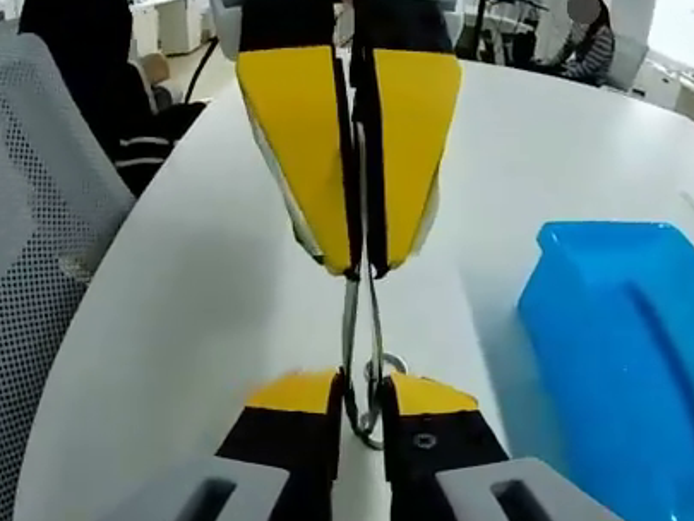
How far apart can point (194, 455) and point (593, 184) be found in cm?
37.8

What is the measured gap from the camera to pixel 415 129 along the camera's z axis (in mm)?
69

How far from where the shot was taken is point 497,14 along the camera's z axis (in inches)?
64.16

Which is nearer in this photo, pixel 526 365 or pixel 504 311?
pixel 526 365

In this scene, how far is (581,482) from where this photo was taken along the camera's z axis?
110mm

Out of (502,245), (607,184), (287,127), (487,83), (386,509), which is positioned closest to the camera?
(287,127)

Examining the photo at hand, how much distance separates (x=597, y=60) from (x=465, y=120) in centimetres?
181.5

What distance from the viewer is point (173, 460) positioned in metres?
0.118

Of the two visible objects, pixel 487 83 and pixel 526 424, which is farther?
pixel 487 83

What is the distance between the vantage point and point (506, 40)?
69.46 inches

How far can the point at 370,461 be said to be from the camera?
0.128m

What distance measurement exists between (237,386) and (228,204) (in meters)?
0.133

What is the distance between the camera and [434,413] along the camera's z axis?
0.277 feet

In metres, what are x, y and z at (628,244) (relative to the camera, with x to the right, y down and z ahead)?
(0.164, -0.004, 0.165)

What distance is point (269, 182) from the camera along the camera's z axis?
25.7 cm

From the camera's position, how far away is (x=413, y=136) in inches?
2.71

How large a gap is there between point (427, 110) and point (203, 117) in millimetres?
340

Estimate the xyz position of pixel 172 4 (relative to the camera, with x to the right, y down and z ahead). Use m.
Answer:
(-1.914, -2.603, 2.767)

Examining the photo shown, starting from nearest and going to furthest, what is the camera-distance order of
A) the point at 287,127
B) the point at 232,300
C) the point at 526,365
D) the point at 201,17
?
1. the point at 287,127
2. the point at 526,365
3. the point at 232,300
4. the point at 201,17

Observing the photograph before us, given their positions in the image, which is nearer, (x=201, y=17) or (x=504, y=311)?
(x=504, y=311)

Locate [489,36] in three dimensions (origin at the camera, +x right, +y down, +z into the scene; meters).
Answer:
(0.868, -1.345, 1.771)

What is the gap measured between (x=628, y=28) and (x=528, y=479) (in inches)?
181.57

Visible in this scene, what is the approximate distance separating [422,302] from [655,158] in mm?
466
